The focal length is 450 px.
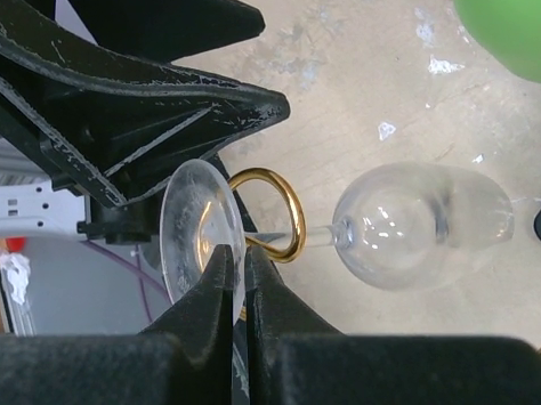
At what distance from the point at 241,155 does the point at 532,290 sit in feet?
1.044

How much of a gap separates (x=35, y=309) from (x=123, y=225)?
1.627 feet

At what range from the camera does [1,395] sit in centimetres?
3.1

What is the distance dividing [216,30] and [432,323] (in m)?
0.304

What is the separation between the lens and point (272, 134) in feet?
1.644

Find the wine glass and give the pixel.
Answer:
(420, 226)

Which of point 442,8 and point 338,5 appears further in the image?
point 338,5

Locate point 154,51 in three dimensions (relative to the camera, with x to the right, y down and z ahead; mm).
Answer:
(-56, -72, 212)

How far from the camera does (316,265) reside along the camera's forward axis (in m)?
0.460

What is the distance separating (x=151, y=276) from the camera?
0.611 metres

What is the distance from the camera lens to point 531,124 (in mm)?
349

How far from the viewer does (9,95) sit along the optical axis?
12.1 cm

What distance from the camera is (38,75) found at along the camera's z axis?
13.2 centimetres

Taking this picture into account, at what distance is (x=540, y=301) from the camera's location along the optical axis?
0.341 meters

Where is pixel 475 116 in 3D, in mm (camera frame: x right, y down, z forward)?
(166, -70, 373)

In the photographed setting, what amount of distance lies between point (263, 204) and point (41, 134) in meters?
0.367

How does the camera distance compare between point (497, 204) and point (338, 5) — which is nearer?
point (497, 204)
